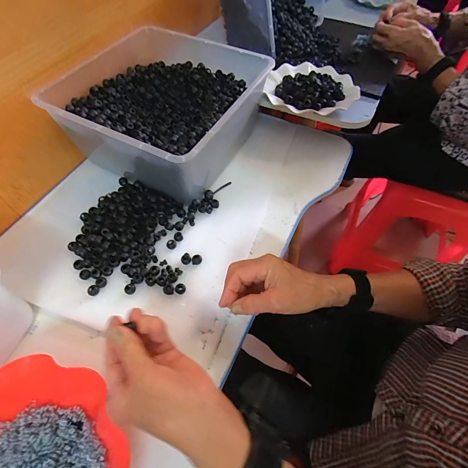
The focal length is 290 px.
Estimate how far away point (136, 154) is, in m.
0.461
